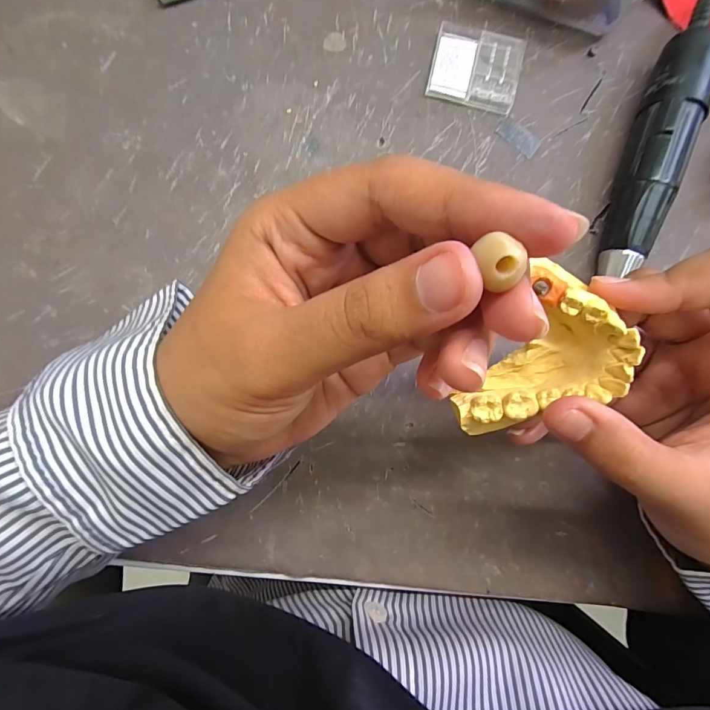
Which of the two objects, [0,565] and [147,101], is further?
[147,101]

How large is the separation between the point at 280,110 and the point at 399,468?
0.19m

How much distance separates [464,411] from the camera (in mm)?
141

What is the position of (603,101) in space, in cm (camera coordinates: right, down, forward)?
(12.9, -13.0, 21.6)

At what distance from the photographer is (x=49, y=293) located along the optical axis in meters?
0.21

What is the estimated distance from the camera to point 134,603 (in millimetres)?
177

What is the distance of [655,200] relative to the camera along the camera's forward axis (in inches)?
7.49

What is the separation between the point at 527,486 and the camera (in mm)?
210

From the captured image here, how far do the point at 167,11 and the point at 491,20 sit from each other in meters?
0.16

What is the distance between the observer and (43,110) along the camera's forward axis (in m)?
0.21

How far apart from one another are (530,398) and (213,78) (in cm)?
21.6

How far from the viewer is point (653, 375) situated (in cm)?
15.7

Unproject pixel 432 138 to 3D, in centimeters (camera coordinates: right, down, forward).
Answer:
(4.1, -11.0, 21.5)

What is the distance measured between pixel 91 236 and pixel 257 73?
118 millimetres

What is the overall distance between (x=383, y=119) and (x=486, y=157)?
5.6cm

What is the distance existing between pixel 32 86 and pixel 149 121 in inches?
2.33

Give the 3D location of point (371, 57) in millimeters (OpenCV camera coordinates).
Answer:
(9, -151, 216)

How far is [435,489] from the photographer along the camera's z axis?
0.21 m

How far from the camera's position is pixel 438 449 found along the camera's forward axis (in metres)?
0.21
